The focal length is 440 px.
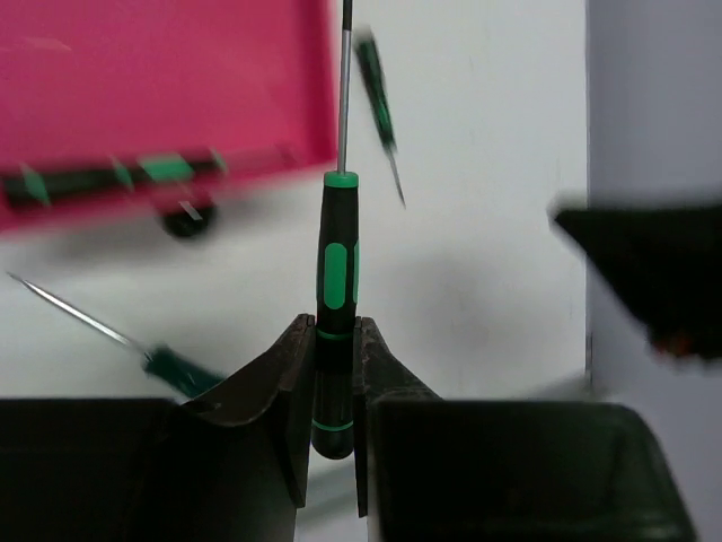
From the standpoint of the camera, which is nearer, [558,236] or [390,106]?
[390,106]

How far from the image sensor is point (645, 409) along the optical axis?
59.3cm

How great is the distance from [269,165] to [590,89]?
48.8 centimetres

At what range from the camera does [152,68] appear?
206 millimetres

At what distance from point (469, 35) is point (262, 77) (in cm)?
30.2

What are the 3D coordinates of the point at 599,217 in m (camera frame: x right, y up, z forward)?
(0.136, 0.032, 0.242)

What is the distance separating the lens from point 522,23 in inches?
18.86

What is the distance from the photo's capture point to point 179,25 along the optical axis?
0.21 m

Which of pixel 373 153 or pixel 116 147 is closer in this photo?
pixel 116 147

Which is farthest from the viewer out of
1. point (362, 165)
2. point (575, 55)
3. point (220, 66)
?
point (575, 55)

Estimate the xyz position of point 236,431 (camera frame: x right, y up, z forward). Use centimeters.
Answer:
(-1.3, -1.8, 5.0)

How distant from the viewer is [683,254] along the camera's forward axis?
0.689 feet

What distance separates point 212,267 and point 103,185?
0.515 ft

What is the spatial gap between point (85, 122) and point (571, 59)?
53.5cm

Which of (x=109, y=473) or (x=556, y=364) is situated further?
(x=556, y=364)

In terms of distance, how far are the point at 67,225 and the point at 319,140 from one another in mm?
180

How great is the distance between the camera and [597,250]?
0.24 m

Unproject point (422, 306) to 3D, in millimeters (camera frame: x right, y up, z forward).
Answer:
(70, -31, 445)

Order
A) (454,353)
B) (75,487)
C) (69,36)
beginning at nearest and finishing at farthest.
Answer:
(75,487) < (69,36) < (454,353)

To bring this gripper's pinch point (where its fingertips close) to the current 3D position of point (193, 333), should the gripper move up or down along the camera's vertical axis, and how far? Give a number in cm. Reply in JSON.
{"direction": "down", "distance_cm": 2.8}

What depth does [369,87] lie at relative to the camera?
15.42 inches

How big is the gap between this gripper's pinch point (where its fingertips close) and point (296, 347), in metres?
0.04

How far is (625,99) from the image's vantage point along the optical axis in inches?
22.01

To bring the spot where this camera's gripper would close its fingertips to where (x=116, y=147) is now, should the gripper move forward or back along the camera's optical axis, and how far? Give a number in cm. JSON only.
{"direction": "forward", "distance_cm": 5.7}

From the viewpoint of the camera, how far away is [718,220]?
0.21 meters

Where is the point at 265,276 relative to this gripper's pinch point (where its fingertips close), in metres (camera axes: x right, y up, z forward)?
(-0.066, 0.016, 0.213)

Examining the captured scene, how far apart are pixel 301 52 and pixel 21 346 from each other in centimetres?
25.6
